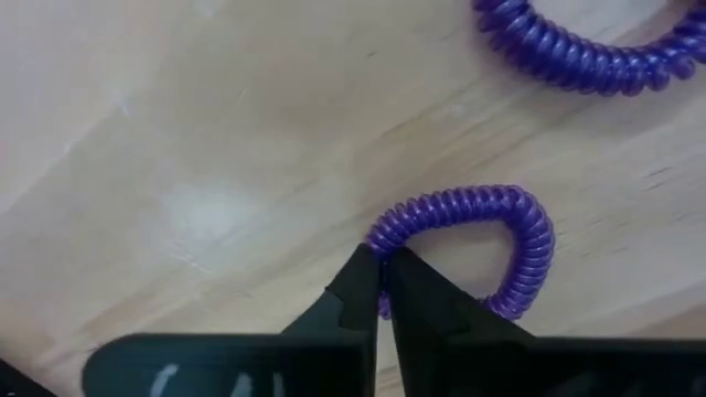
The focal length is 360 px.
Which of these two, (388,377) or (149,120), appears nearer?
(149,120)

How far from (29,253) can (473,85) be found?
0.474 ft

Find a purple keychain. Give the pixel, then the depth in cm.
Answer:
(475, 225), 9.7 cm

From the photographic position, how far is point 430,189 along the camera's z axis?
3.67 inches

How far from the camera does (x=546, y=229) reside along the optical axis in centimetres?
9.0

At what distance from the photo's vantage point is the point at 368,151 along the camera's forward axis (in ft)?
0.29

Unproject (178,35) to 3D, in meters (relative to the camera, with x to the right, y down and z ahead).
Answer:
(-0.041, -0.038, 0.081)

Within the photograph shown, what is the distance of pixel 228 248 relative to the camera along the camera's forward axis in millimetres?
108

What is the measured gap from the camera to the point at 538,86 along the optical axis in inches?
3.13

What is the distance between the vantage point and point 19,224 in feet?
0.36

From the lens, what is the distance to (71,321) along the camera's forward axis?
12.9cm

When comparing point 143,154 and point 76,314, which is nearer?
point 143,154

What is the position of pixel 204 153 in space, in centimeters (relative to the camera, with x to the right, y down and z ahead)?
(-4.0, -1.3, 9.4)

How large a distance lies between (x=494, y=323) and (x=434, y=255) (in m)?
0.04

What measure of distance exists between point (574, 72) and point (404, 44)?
0.116 ft

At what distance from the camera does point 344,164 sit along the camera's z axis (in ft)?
0.30

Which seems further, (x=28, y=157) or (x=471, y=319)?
(x=28, y=157)

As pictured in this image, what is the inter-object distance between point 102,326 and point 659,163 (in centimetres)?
18.0
